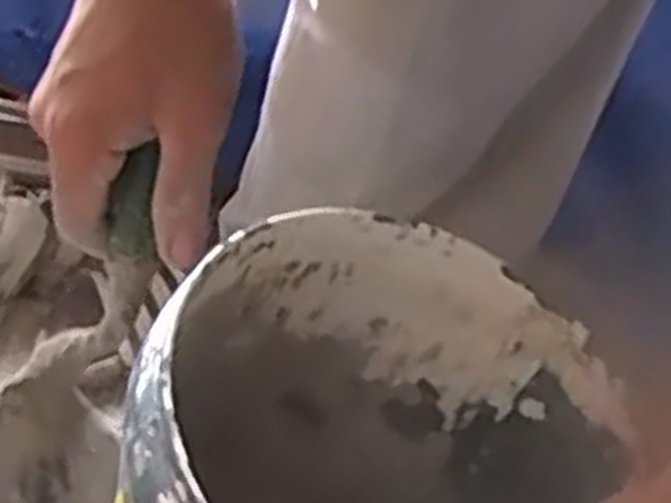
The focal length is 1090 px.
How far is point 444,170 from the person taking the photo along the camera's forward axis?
84.7cm

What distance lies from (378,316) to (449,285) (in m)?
0.053

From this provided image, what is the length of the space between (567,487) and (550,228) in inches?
9.38

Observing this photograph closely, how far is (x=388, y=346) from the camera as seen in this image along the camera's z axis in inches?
30.76

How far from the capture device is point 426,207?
86.2 cm

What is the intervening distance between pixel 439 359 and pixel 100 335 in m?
0.361

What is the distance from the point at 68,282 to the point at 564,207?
485 millimetres

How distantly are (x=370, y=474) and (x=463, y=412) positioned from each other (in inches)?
3.83

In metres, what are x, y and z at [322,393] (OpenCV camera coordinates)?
(-0.010, 0.107, 0.830)

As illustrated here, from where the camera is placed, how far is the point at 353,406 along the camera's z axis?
82.4 centimetres

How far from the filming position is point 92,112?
43.6cm

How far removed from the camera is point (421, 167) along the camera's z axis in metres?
0.840

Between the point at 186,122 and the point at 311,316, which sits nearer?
the point at 186,122

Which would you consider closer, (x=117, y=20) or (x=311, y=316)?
(x=117, y=20)

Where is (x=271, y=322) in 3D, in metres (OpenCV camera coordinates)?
(-0.044, 0.049, 0.747)

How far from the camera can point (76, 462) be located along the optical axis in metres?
0.483

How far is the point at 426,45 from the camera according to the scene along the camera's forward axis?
25.29 inches

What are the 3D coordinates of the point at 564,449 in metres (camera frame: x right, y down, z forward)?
(0.144, 0.128, 0.731)

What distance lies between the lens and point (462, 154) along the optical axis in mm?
843

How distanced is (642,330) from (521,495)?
0.188 meters
